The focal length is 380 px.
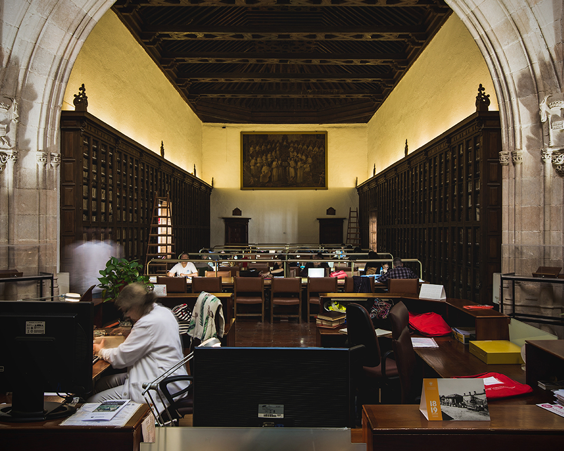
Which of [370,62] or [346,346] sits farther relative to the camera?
[370,62]

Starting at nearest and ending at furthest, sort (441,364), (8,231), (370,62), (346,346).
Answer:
(441,364), (346,346), (8,231), (370,62)

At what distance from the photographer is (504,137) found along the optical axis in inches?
225

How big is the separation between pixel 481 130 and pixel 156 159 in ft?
30.7

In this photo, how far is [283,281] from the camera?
741 cm

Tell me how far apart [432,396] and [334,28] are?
1205 centimetres

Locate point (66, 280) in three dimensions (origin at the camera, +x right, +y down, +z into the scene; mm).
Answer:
(-3694, 937, 6520)

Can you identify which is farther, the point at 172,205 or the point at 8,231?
the point at 172,205

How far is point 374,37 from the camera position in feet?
40.3

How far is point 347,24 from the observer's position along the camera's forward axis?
12820 mm

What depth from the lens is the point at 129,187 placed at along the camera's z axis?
1015 cm

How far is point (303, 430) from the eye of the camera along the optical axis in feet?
5.54

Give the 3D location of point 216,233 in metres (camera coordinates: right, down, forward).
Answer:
(-3.68, 0.46, 21.38)

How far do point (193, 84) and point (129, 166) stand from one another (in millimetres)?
9099

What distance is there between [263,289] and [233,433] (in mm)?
5755

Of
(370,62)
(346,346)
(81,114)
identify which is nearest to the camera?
(346,346)

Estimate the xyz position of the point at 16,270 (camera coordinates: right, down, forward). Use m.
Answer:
(-3.80, 0.65, 5.44)

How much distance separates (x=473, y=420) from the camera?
68.7 inches

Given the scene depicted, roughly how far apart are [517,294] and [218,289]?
4915 mm

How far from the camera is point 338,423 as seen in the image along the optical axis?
5.59ft

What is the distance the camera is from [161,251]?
12.6 meters

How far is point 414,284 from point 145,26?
35.2 feet

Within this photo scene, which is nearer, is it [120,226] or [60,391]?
[60,391]
